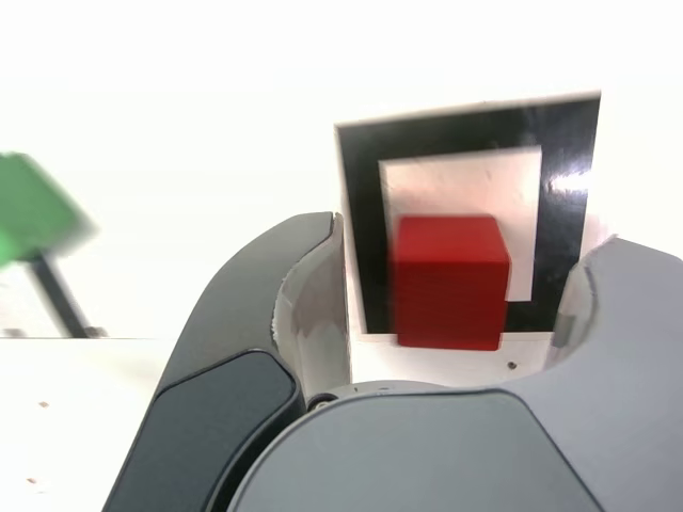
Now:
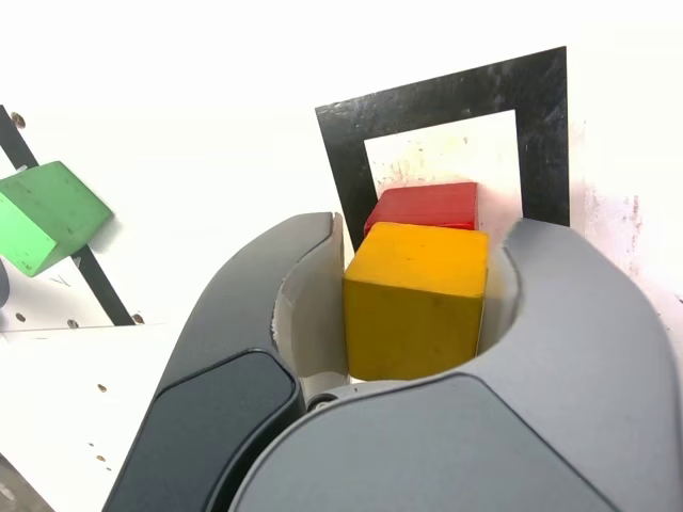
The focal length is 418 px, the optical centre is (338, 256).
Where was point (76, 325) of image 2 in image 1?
[22, 335]
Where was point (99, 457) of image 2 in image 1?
[34, 479]
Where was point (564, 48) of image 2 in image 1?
[598, 92]
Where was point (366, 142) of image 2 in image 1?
[380, 162]
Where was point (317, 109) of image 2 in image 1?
[336, 125]
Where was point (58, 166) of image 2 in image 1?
[23, 160]
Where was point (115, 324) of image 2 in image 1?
[72, 336]
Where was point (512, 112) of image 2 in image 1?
[538, 149]
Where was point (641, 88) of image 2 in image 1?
[667, 138]
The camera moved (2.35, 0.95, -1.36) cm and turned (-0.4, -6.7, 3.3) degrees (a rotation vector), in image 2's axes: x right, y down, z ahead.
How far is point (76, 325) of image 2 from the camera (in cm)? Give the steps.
Match in image 1: (22, 335)
Lens distortion: small
With the camera's turn undone = (22, 335) rotated by (0.4, 6.7, -3.3) degrees = (98, 342)
Parallax in x = 98 − 76 = 22 px
Pixels from centre = 98 − 338 = -240 px
Depth = (focal length × move right − pixels from centre × move ahead) / parallax = (418 × 2.35 − (-240) × (-1.36)) / 22 = (982.3 − 326.4) / 22 = 655.9 / 22 = 29.8 cm
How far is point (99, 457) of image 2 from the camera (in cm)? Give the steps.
Match in image 1: (34, 479)
Lens distortion: small
With the camera's turn undone = (34, 479) rotated by (0.4, 6.7, -3.3) degrees = (116, 474)
Parallax in x = 116 − 99 = 17 px
Pixels from centre = 116 − 338 = -222 px
Depth = (focal length × move right − pixels from centre × move ahead) / parallax = (418 × 2.35 − (-222) × (-1.36)) / 17 = (982.3 − 301.92) / 17 = 680.38 / 17 = 40.0 cm
